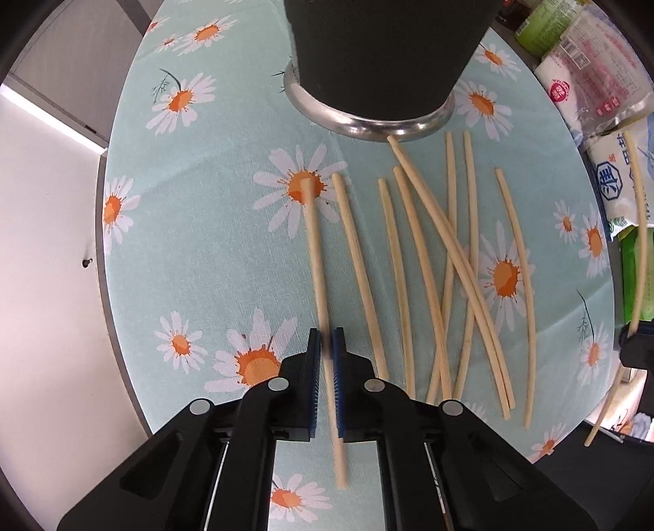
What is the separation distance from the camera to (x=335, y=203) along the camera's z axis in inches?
5.21

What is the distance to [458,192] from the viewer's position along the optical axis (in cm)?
13.2

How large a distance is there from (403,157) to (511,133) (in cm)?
11.1

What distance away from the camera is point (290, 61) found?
5.31 inches

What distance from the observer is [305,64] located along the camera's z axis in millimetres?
100

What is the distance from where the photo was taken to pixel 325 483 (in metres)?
0.125

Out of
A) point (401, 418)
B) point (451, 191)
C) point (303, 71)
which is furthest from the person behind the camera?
point (451, 191)

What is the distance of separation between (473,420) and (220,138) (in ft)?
0.621

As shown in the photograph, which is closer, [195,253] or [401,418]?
[401,418]

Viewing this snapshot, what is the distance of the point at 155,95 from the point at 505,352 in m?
0.335

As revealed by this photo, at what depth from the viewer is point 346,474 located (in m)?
0.125

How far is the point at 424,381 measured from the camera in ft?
0.419

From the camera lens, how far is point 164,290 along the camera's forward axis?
0.131 meters

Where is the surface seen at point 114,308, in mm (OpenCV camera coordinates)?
(-152, 25, 130)

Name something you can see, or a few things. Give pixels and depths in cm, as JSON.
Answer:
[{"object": "tablecloth", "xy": [211, 195], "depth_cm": 13.3}]

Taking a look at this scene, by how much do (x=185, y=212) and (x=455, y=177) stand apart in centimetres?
16.4

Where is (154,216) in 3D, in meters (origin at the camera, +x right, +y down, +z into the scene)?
(-0.113, -0.037, 0.133)

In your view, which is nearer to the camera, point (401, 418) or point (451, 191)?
point (401, 418)
